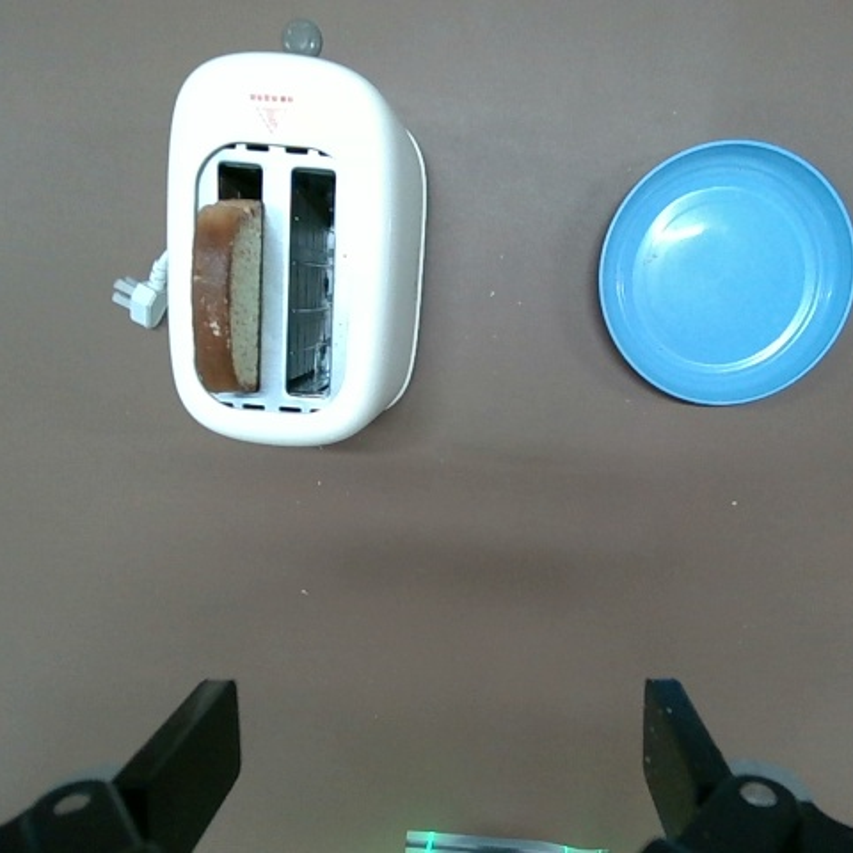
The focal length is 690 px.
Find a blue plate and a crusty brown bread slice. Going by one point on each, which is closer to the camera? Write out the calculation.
Blue plate: pixel (727, 262), depth: about 53.8 cm
Crusty brown bread slice: pixel (226, 231), depth: about 34.4 cm
Depths: 34.4 < 53.8
Closer: crusty brown bread slice
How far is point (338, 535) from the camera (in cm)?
59.3
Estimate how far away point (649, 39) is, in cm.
51.3
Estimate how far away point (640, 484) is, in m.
0.582
